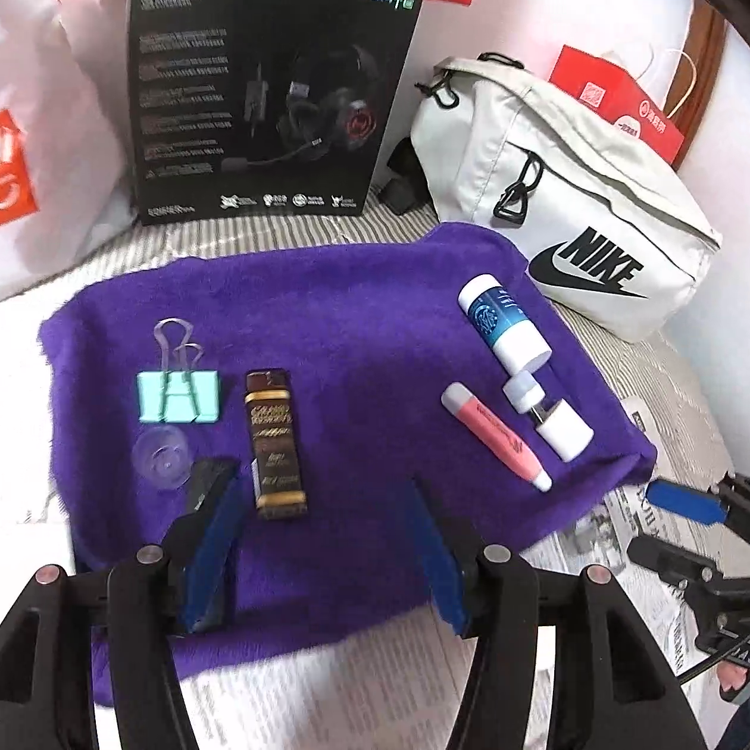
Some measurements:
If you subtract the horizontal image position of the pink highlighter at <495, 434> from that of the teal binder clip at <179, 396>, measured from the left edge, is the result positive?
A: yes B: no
B: no
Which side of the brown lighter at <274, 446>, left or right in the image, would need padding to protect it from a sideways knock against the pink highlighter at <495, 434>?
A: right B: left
A: right
